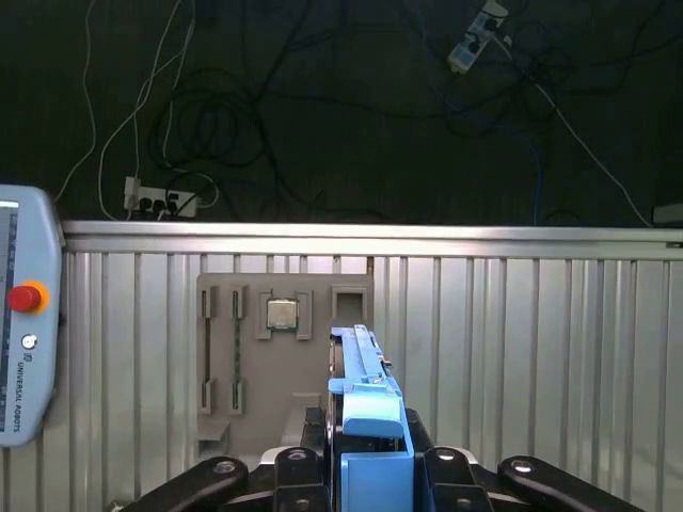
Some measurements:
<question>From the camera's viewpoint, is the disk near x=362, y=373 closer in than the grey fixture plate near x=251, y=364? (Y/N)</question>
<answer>Y</answer>
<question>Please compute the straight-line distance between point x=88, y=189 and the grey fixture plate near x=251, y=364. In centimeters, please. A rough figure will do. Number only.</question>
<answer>116</answer>
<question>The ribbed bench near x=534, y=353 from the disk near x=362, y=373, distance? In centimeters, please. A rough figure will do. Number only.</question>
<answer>42</answer>
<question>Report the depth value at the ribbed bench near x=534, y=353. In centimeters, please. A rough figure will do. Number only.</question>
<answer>50</answer>
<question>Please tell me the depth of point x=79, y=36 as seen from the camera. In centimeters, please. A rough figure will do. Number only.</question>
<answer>133</answer>
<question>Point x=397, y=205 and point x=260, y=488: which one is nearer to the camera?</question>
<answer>point x=260, y=488</answer>
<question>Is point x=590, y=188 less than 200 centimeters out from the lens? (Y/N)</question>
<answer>Y</answer>
